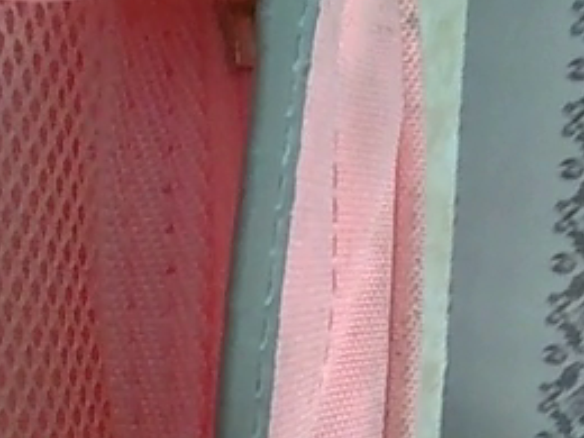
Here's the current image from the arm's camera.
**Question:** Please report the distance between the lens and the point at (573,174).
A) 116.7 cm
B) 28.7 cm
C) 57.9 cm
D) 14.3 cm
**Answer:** C

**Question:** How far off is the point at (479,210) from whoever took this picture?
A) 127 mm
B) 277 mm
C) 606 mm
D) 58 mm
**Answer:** C

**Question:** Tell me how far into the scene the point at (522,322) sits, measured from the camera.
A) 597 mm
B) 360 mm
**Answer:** A

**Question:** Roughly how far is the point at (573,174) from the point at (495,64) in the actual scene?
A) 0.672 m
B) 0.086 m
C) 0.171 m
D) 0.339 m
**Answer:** B

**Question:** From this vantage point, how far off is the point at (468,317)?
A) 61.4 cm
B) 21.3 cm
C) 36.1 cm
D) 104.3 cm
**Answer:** A

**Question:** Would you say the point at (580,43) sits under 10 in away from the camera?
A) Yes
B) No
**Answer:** B

